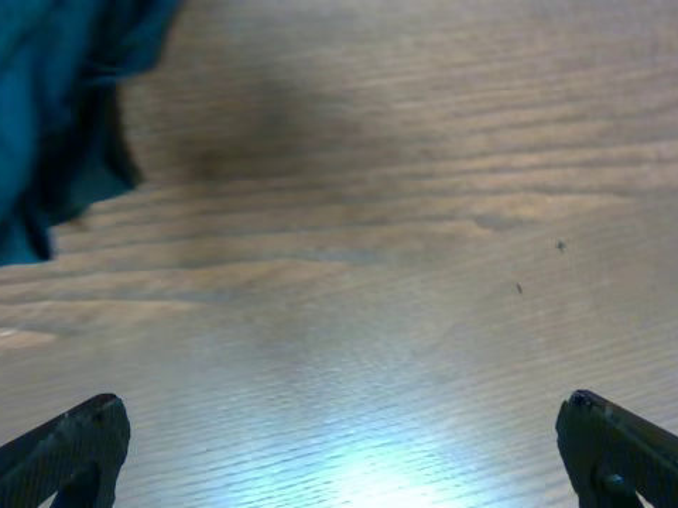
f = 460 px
From the viewpoint of this photo, the spot at (369, 316) is 26.0cm away.
The spot at (358, 98) lies at roughly 27.9cm from the camera.
The distance between the lens and the spot at (574, 304) is 27.2cm.
